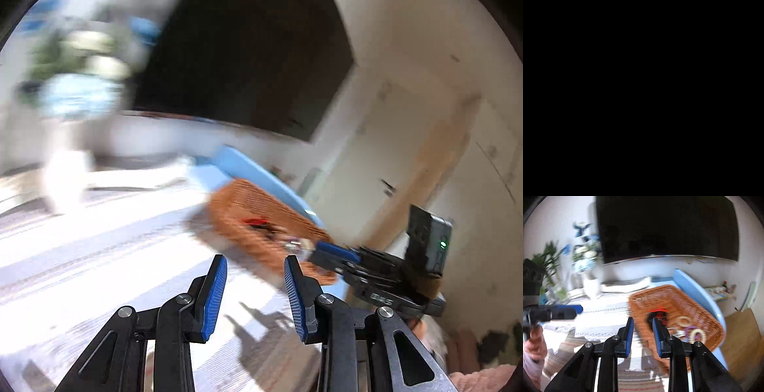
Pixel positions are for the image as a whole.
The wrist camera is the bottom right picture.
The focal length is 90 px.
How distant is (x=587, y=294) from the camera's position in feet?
1.40

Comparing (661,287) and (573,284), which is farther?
(573,284)

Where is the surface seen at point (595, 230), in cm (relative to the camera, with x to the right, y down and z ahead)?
(-23.9, -33.3, 33.2)

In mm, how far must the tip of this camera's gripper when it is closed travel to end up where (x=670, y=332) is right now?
141

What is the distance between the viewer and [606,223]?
0.923ft

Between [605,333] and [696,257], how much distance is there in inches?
25.02

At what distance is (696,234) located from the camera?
1.069 feet

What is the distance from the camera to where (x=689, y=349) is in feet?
0.21

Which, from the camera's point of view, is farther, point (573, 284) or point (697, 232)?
point (573, 284)

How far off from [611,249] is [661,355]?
1.354 ft

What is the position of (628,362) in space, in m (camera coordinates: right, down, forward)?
(-0.038, 0.172, 0.194)

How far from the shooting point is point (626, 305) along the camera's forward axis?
387 mm

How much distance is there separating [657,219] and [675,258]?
0.857 feet

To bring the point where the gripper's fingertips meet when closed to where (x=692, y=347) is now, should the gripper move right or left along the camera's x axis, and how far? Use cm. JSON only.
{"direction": "right", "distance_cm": 4.4}

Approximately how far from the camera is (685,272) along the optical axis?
0.55 metres

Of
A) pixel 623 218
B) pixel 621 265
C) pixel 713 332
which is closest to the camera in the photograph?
pixel 713 332

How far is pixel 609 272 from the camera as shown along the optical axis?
517 millimetres

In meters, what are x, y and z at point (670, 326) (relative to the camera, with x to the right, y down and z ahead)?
(0.079, 0.087, 0.251)

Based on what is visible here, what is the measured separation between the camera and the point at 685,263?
0.51m

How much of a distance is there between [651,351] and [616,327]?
143mm

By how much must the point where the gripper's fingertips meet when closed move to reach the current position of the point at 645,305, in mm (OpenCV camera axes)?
(8, -2, 214)

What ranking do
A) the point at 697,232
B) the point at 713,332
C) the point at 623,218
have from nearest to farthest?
the point at 713,332 → the point at 623,218 → the point at 697,232

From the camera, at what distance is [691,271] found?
0.55m

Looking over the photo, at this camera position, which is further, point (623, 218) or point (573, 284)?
point (573, 284)

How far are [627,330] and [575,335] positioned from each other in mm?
327

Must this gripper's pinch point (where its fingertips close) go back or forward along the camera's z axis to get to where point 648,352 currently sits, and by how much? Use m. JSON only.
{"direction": "forward", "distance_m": 0.085}
